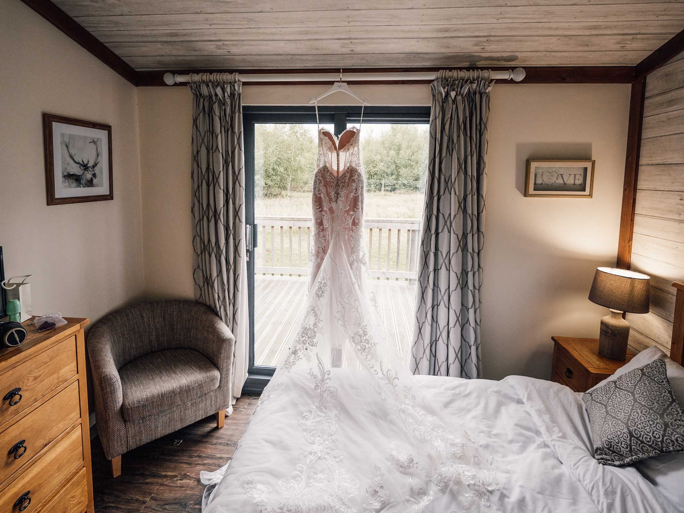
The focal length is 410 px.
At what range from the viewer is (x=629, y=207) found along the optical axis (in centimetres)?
285

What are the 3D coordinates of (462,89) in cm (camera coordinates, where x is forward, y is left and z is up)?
(279, -81, 112)

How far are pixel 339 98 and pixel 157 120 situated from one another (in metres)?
1.42

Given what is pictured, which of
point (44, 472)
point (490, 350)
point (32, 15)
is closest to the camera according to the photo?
point (44, 472)

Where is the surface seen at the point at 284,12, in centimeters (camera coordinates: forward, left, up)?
(234, 33, 138)

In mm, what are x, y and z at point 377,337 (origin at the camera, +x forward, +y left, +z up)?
(2106, -182, -411)

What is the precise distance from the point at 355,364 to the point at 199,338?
1.31 m

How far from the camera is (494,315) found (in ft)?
10.2

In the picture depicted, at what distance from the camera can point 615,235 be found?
117 inches

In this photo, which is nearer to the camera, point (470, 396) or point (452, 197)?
point (470, 396)

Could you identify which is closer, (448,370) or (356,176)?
(356,176)

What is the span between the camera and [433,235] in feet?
9.57

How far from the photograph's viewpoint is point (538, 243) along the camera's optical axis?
3021 mm

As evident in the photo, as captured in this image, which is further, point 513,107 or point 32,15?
point 513,107

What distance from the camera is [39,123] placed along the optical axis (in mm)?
2257

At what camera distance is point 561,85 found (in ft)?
9.41

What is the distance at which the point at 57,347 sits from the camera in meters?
1.86

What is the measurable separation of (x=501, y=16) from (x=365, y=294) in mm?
1724

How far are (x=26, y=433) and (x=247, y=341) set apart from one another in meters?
1.76

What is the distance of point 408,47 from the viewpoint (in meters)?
2.64

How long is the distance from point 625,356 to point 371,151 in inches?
86.1

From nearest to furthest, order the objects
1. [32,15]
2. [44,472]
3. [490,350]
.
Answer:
[44,472] < [32,15] < [490,350]

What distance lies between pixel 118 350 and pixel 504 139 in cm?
302
